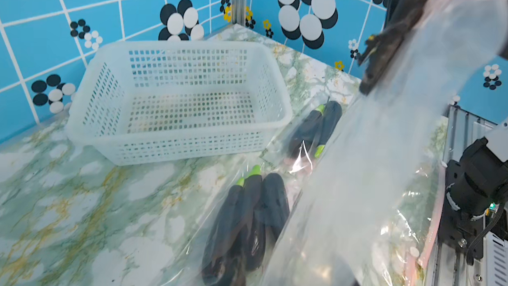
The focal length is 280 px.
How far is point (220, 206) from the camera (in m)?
0.47
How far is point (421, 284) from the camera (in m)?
0.42
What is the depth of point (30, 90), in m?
0.52
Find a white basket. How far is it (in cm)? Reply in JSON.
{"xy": [170, 101], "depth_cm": 62.8}
